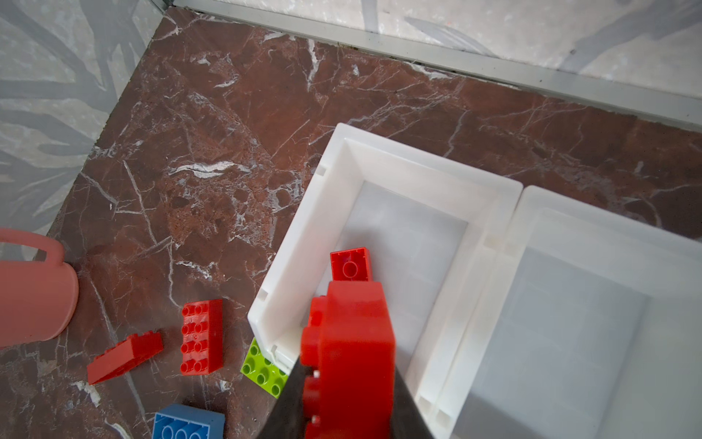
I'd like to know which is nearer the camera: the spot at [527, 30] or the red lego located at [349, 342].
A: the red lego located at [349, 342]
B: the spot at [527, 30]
A
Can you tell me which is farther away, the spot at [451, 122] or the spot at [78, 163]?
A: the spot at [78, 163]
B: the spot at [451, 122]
A
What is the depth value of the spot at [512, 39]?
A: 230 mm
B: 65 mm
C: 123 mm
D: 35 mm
A
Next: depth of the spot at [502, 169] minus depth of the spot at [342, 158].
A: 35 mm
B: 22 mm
A
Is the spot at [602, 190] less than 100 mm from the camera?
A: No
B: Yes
A
